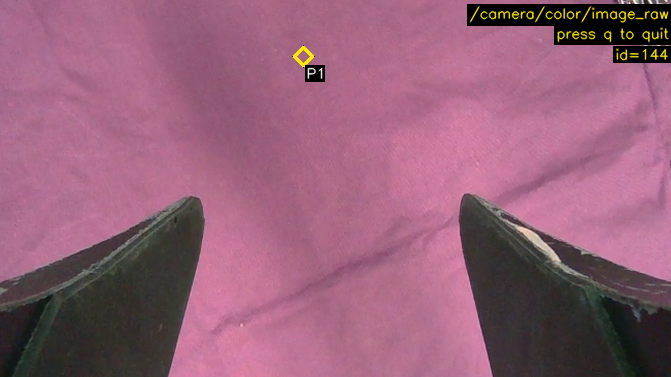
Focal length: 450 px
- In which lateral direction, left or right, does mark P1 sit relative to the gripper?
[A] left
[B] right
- A
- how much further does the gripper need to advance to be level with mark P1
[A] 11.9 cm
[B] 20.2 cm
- A
